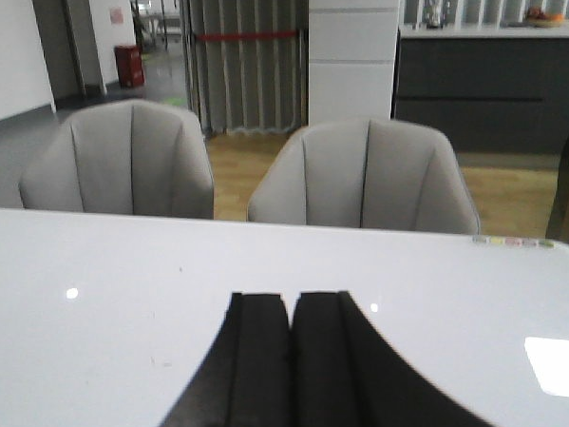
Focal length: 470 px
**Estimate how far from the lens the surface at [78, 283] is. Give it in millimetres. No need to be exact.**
752

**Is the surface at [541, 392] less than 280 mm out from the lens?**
No

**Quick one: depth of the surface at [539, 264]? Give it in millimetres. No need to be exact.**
783

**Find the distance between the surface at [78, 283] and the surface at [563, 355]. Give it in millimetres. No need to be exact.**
699

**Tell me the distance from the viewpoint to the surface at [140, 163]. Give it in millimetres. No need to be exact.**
1231

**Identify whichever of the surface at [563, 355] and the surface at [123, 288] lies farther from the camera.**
surface at [123, 288]

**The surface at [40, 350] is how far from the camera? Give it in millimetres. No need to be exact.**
617

